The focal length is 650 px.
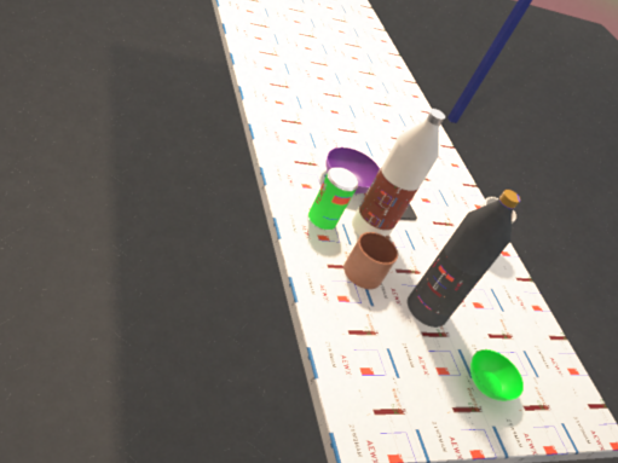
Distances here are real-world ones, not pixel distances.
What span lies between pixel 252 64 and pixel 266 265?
98.5 centimetres

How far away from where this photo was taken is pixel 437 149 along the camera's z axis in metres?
1.25

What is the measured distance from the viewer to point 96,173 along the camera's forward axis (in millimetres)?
2548

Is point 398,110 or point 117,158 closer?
point 398,110

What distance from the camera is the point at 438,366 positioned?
1205mm

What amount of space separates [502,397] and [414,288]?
0.825 feet

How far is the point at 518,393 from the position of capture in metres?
1.19

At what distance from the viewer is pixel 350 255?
128.0cm

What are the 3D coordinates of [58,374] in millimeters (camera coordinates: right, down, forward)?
(-732, 416, 1920)

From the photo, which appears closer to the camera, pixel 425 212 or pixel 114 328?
pixel 425 212

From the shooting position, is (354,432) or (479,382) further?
(479,382)

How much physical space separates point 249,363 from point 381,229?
39.36 inches

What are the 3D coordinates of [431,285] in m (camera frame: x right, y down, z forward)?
(0.227, 0.100, 1.224)

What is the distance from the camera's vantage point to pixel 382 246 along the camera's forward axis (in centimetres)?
130.3

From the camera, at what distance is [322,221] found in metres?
1.34

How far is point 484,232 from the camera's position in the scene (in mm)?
1118

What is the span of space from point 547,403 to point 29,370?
4.636ft
